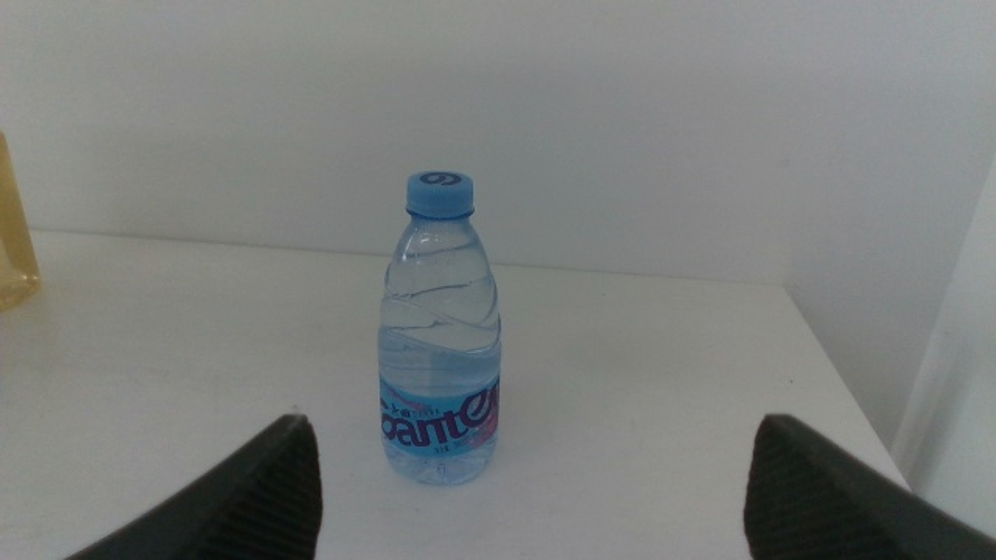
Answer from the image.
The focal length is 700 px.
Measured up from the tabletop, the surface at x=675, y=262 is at 0.7 inches.
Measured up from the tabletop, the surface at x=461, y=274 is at 4.9 inches.
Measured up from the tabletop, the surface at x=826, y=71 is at 7.5 inches.
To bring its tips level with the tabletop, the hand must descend 7.2 inches.
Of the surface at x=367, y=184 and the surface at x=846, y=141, the surface at x=367, y=184 is lower.
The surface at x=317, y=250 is 0.0 inches above the tabletop.
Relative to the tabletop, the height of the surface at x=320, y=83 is 6.0 inches.
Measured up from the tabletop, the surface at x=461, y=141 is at 4.4 inches.
